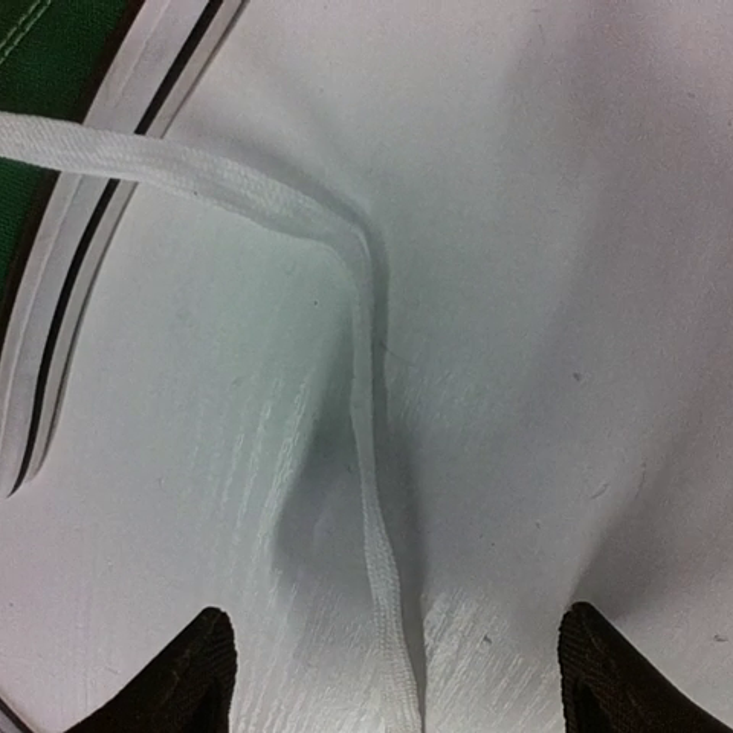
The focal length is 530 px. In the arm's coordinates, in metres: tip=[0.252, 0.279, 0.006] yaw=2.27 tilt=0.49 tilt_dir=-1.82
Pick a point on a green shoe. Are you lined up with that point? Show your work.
Green shoe: pixel (14, 235)
Spot straight below the gripper: (423, 606)
Offset right in the picture ≈ -0.084 m
Offset up in the picture ≈ 0.079 m
Picture right, in the arm's axes = (cos(yaw), sin(yaw)) = (cos(2.27), sin(2.27)) = (-0.644, 0.765)
Picture up, in the arm's axes = (-sin(yaw), cos(yaw)) = (-0.765, -0.644)
Move = offset right · picture right + offset up · picture up = -0.084 · (-0.644, 0.765) + 0.079 · (-0.765, -0.644) = (-0.006, -0.115) m
Goal = tip + move = (0.252, 0.279) + (-0.006, -0.115) = (0.246, 0.164) m
Length of the move = √((-0.006)² + (-0.115)²) = 0.115 m
Lined up (within 0.02 m)? 0.115 ≥ 0.02, so no
